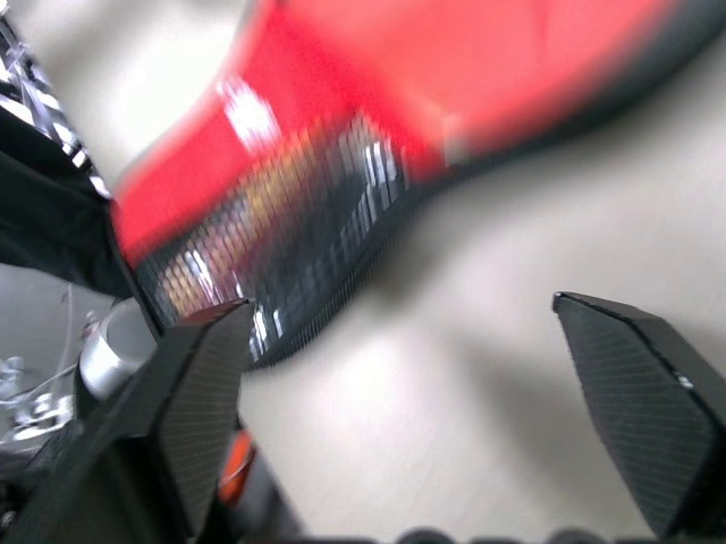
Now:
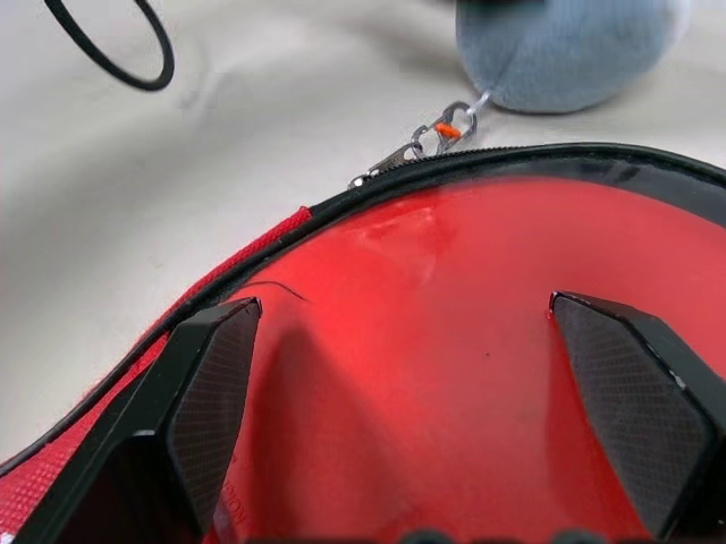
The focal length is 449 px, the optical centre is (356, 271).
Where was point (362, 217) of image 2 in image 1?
out of view
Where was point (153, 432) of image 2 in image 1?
on the gripper
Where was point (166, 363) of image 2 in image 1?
on the gripper
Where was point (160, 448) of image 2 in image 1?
on the gripper
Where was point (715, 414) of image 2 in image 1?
on the gripper
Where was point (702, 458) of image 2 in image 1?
on the gripper
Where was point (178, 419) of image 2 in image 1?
on the gripper
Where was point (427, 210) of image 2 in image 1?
out of view
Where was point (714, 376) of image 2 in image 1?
on the gripper
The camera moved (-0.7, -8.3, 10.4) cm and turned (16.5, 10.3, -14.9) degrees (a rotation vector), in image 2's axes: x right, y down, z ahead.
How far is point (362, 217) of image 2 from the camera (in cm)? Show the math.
Same point in image 1: out of view, so can't triangulate
Depth ≈ 12.9 cm
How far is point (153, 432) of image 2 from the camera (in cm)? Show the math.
Same point in image 1: it moves with the camera, so can't triangulate
Depth ≈ 5.8 cm
